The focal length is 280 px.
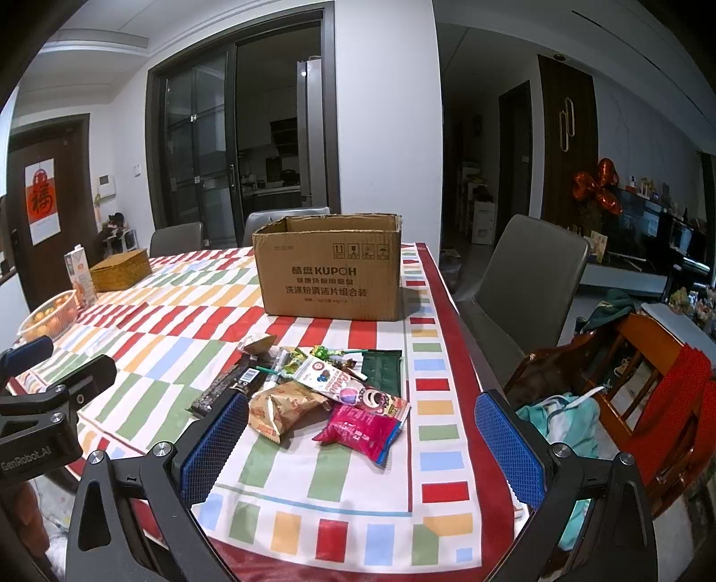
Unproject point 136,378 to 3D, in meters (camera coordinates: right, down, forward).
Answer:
(-0.353, 0.109, 0.315)

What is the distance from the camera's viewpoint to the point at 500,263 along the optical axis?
2.724ft

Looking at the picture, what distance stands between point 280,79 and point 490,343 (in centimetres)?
384.5

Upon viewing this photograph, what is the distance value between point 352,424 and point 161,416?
9.68 inches

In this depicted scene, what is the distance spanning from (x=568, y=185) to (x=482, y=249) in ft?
5.03

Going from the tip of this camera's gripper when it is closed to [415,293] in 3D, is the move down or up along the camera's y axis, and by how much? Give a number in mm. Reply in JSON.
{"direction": "up", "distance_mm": 66}

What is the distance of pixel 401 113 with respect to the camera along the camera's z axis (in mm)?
1244

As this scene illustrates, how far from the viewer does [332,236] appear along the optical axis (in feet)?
1.26

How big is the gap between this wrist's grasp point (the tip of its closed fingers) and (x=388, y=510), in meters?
0.14

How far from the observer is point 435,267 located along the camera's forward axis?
2.161ft

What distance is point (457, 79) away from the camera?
2.52m

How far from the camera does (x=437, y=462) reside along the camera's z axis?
8.66 inches

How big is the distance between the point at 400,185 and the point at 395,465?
1.51 metres

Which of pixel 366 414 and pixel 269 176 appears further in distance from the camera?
pixel 269 176

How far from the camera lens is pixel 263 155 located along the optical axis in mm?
3423

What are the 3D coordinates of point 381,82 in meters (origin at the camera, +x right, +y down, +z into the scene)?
(0.105, -1.255, 1.156)

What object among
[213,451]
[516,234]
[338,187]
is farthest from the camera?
[338,187]

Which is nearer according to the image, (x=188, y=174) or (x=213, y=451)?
(x=213, y=451)

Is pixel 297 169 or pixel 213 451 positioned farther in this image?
pixel 297 169

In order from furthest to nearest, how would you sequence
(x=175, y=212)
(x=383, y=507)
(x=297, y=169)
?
(x=297, y=169) > (x=175, y=212) > (x=383, y=507)

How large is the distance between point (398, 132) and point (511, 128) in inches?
90.20

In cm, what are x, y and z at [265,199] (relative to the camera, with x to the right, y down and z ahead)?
(-133.9, -150.1, 345.8)

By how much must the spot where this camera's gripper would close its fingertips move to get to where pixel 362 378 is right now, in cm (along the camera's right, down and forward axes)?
(-0.1, 4.6, 18.6)

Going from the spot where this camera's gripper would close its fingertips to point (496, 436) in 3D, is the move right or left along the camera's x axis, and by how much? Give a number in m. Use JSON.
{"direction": "right", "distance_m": 0.048}

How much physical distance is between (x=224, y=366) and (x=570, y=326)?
6.718 ft

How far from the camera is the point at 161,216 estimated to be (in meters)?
1.72

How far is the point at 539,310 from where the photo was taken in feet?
2.10
